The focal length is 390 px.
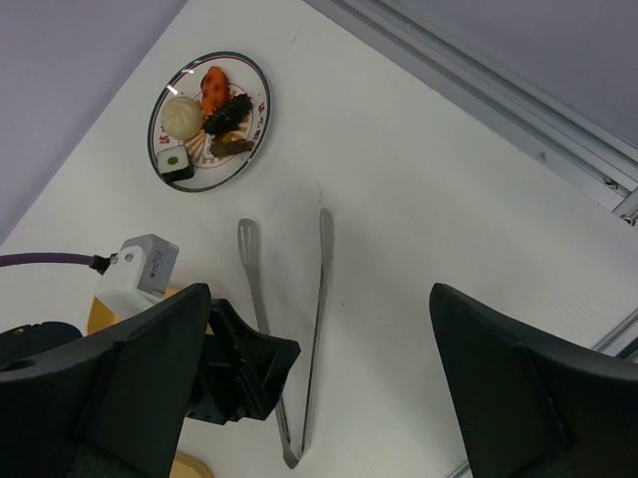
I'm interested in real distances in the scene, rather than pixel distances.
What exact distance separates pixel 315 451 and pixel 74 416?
1.286 feet

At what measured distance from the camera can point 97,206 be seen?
0.598 m

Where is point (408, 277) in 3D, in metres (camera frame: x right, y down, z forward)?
(0.089, 0.036, 0.407)

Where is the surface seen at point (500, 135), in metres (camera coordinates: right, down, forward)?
(0.182, -0.110, 0.397)

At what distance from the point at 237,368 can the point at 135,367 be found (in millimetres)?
201

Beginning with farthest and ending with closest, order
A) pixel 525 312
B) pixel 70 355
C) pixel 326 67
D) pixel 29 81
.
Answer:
pixel 29 81 → pixel 326 67 → pixel 525 312 → pixel 70 355

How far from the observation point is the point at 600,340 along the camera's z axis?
338 mm

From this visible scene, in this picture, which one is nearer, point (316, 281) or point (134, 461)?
point (134, 461)

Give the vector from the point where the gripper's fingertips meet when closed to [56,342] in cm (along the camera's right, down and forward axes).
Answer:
(-14.0, 3.3, 5.5)

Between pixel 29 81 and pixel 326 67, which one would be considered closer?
pixel 326 67

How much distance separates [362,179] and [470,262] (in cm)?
14.8

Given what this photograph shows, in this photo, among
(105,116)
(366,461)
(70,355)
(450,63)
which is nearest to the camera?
(70,355)

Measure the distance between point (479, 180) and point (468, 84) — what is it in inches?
4.36

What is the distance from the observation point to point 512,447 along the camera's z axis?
0.088m

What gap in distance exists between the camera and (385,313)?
1.343ft

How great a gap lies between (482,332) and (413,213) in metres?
0.322

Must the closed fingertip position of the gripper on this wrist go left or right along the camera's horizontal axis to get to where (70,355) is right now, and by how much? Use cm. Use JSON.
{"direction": "left", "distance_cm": 5.2}

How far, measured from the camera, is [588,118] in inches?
14.55

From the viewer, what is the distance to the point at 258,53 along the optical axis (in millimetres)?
531

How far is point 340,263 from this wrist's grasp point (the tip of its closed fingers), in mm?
288

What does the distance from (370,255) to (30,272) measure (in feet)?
1.868

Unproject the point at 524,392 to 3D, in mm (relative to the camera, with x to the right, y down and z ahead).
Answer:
(43, 32, 82)

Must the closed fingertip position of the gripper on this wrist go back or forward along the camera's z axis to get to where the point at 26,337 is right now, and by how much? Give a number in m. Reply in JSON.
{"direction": "forward", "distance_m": 0.055}

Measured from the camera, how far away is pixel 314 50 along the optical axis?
19.63 inches

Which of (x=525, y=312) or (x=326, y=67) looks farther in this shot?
(x=326, y=67)

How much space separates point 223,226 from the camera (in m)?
0.504

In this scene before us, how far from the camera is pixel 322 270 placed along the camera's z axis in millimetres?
443
